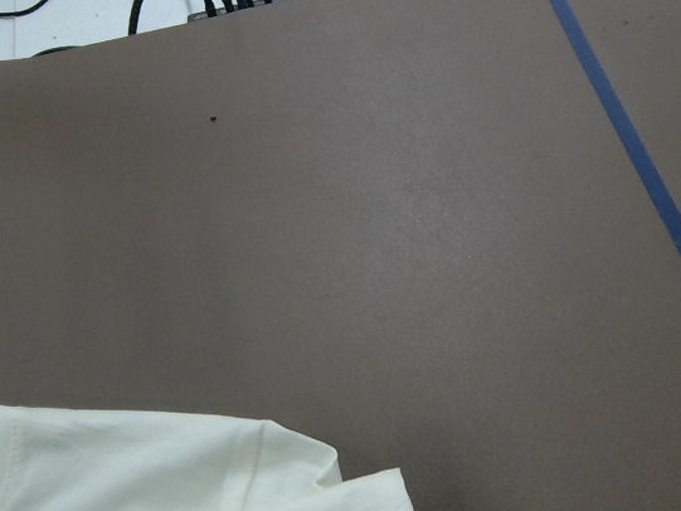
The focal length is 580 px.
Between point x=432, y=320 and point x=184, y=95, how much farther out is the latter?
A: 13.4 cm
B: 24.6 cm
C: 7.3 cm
C
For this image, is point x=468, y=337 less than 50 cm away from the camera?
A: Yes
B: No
A
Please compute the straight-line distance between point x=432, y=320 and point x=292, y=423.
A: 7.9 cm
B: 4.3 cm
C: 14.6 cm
A
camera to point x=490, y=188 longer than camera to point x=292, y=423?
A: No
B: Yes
B
